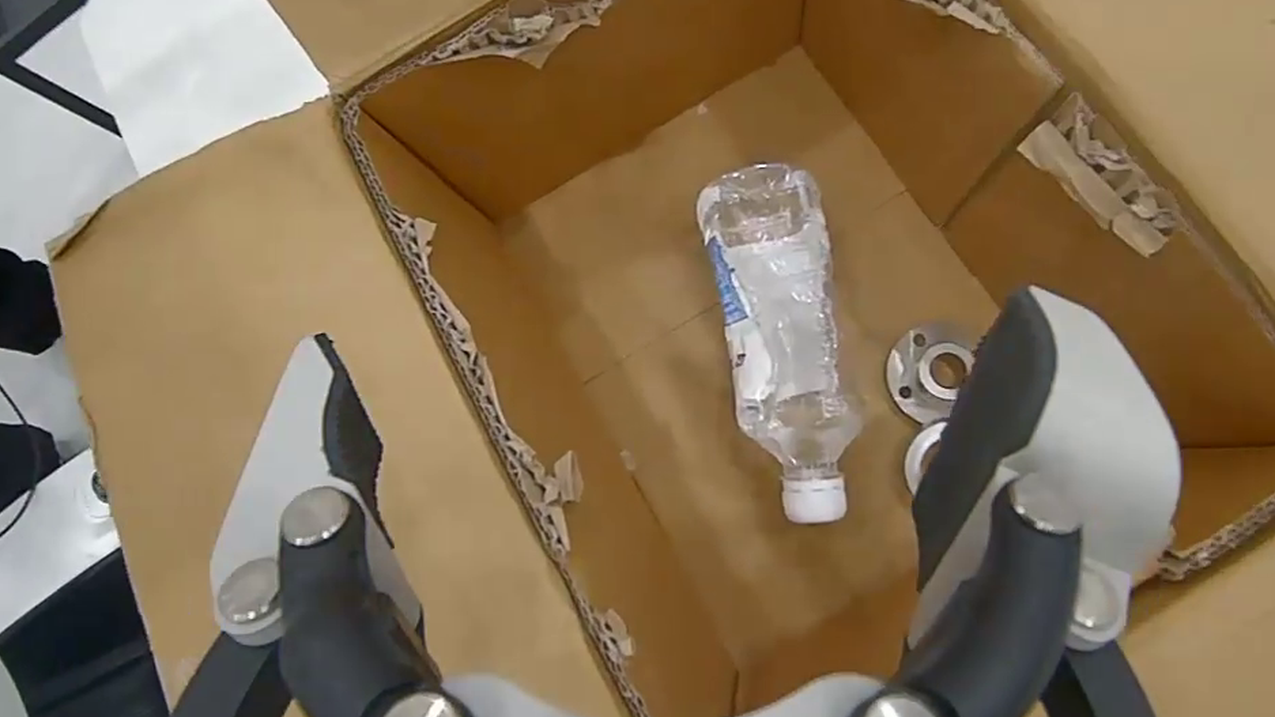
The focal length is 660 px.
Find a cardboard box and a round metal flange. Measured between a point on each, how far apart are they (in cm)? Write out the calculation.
Cardboard box: at (1094, 4), depth ≈ 23.0 cm
Round metal flange: at (931, 358), depth ≈ 35.8 cm
Gap in the image plane ≈ 14.6 cm
Depth gap = 35.8 - 23.0 = 12.8 cm
Total distance = √(gap in the image plane² + depth gap²) = √(14.6² + 12.8²) = 19.4 cm
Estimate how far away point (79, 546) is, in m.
0.68
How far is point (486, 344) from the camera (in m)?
0.25
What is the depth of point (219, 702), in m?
0.07
